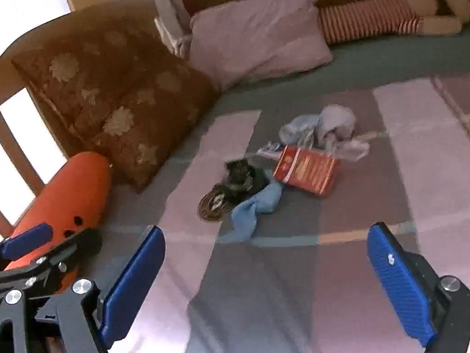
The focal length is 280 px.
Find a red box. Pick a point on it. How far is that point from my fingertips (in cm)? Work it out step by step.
Where the fingertips would meet: pixel (271, 229), depth ≈ 12.9 cm
Red box: pixel (306, 169), depth ≈ 40.6 cm
Ahead = object depth − fingertip depth = 40.6 − 12.9 = 27.7 cm
Right of the fingertips ≈ 5.4 cm
Down from the fingertips ≈ -1.1 cm
Distance = √(ahead² + right² + down²) = √(27.7² + 5.4² + (-1.1)²) = 28.2 cm
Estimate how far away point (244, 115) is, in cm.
70.3
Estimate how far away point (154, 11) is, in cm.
99.0
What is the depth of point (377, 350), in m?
0.20
